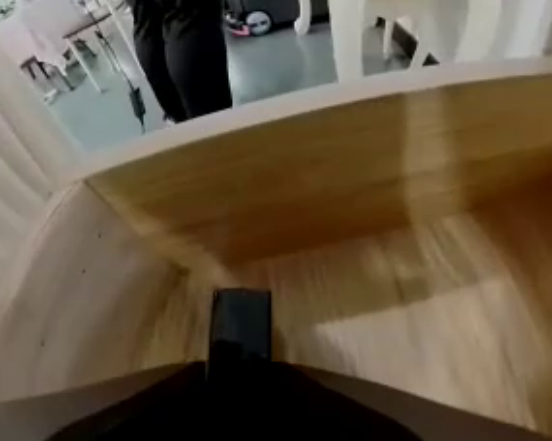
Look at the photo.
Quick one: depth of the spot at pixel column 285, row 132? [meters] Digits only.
0.109

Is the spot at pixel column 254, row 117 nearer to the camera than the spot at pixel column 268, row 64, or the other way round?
spot at pixel column 254, row 117

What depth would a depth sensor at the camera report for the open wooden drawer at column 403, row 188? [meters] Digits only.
0.144

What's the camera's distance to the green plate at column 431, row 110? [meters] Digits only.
green plate not found

